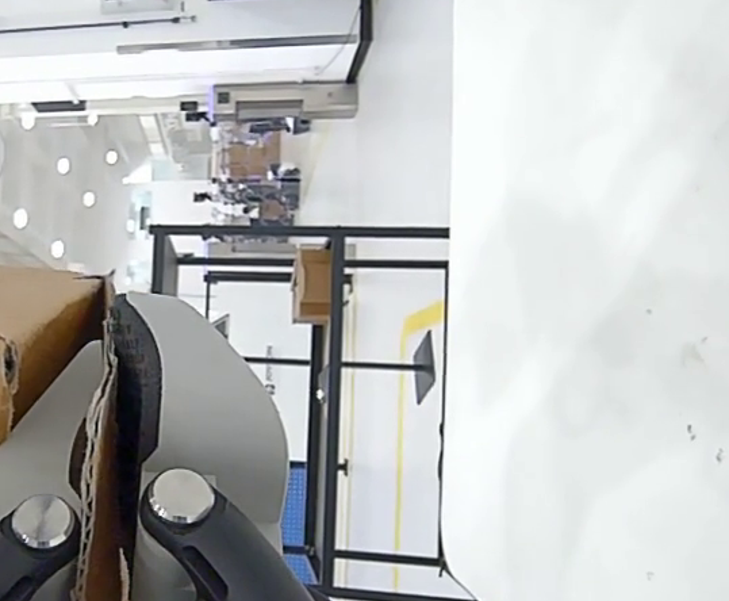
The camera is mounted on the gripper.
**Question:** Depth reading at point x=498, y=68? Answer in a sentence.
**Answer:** In camera coordinates, point x=498, y=68 has a depth of 23 inches.

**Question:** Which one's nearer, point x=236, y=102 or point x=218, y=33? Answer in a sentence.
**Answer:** When point x=236, y=102 and point x=218, y=33 are compared by distance to the camera, the closer is point x=218, y=33.

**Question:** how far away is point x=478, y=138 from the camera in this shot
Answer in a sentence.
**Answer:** The z-distance from the camera to point x=478, y=138 is 25 inches.

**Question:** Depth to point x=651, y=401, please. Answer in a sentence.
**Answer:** The range from the camera to point x=651, y=401 is 15 inches.

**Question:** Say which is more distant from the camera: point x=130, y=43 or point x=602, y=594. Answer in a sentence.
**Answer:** Comparing point x=602, y=594 and point x=130, y=43, the more distant object is point x=130, y=43.

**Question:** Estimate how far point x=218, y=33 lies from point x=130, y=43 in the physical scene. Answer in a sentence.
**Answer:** Taking depth into account, point x=130, y=43 and point x=218, y=33 are 21 inches apart.

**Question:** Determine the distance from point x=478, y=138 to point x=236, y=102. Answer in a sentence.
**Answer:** The segment joining point x=478, y=138 and point x=236, y=102 has a length of 166 inches.

